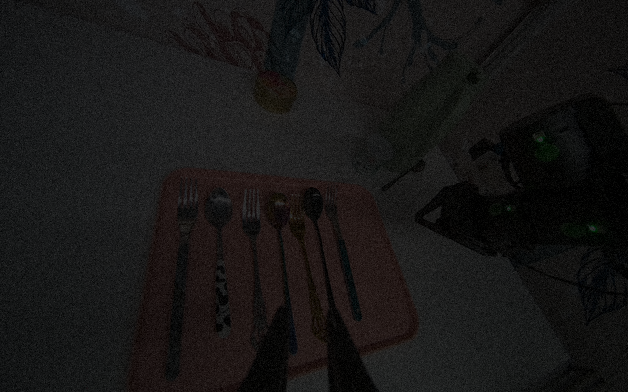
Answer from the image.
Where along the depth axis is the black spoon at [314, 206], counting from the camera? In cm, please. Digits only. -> 38.5
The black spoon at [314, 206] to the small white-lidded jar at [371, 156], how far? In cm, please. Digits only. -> 18.2
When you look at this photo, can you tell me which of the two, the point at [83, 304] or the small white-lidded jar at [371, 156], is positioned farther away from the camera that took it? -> small white-lidded jar at [371, 156]
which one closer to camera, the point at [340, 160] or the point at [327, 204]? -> point at [327, 204]
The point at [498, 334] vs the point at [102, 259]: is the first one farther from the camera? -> yes
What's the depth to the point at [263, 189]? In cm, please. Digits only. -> 38.3
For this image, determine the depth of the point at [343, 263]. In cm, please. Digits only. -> 36.2
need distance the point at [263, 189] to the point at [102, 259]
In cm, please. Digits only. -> 21.7
